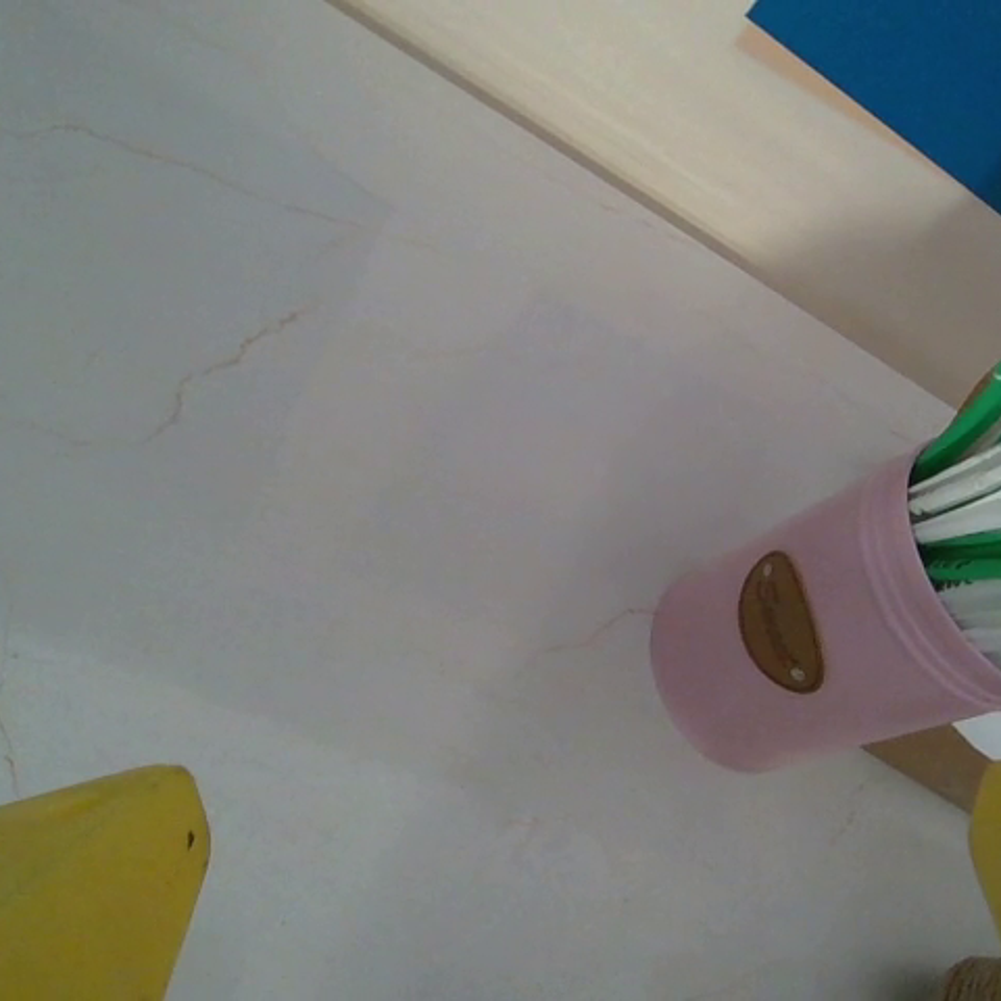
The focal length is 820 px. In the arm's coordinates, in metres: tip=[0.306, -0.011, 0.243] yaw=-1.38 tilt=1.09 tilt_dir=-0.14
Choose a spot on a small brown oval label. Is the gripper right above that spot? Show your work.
Small brown oval label: at (778, 635)
Spot straight below the gripper: (219, 925)
Offset right in the image ≈ 0.176 m
Offset up in the image ≈ 0.105 m
Image right, in the arm's axes = (cos(yaw), sin(yaw)) = (cos(-1.38), sin(-1.38)) = (0.190, -0.982)
Image up, in the arm's axes = (-sin(yaw), cos(yaw)) = (0.982, 0.190)
Move = offset right · image right + offset up · image up = 0.176 · (0.190, -0.982) + 0.105 · (0.982, 0.190) = (0.137, -0.153) m
New position = tip + move = (0.306, -0.011) + (0.137, -0.153) = (0.443, -0.164) m
Length of the move = √(0.137² + (-0.153)²) = 0.205 m
Lined up (within 0.02 m)? 0.205 ≥ 0.02, so no
